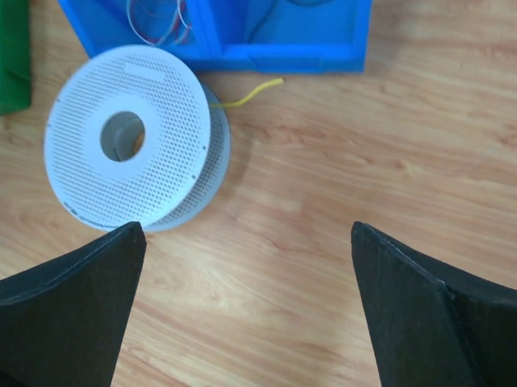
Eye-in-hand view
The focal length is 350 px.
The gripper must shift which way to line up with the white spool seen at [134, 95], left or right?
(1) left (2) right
(1)
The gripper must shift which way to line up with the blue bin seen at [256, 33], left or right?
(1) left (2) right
(2)
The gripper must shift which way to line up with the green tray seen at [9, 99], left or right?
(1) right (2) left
(2)
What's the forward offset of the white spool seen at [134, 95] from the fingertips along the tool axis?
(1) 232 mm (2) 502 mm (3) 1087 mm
(1)
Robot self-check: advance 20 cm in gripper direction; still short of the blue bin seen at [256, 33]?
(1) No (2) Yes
(2)
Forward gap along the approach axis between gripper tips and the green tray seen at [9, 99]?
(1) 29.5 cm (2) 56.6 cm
(1)
